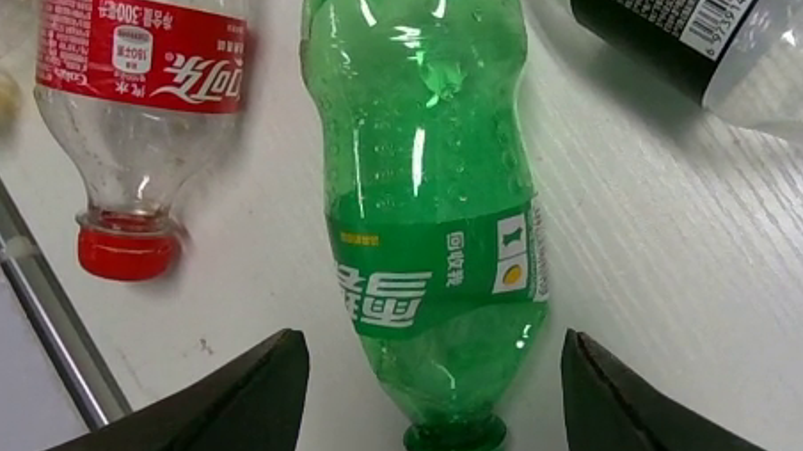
Operator: Which edge of the red-labelled bottle at <144, 34>, left or right as the camera sees it, should a person grab to hold it at the end farthest from the gripper?
a) right
b) left
Robot: b)
Operator: Poking the red-labelled bottle at <144, 34> so it drifts away from the green bottle at <413, 48>: left or right side, as the camera sees it?
a) right
b) left
Robot: a)
